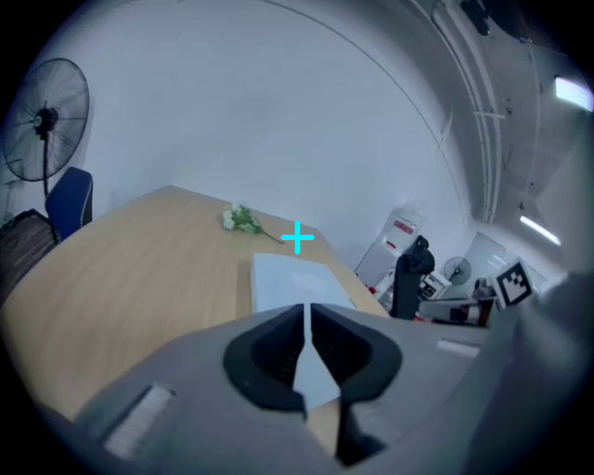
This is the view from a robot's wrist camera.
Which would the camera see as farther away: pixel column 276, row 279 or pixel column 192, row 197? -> That's pixel column 192, row 197.
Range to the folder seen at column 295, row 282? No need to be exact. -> 314 millimeters from the camera.
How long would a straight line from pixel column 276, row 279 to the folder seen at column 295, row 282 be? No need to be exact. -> They're about 45 millimeters apart.
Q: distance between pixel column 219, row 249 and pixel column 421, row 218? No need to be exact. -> Around 1522 millimeters, point to point.
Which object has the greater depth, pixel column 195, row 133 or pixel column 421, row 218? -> pixel column 421, row 218
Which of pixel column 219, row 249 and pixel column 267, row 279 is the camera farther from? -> pixel column 219, row 249
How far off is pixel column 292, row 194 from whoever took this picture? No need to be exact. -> 883 millimeters, roughly.
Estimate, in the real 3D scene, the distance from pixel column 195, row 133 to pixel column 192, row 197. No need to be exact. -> I get 364 millimeters.
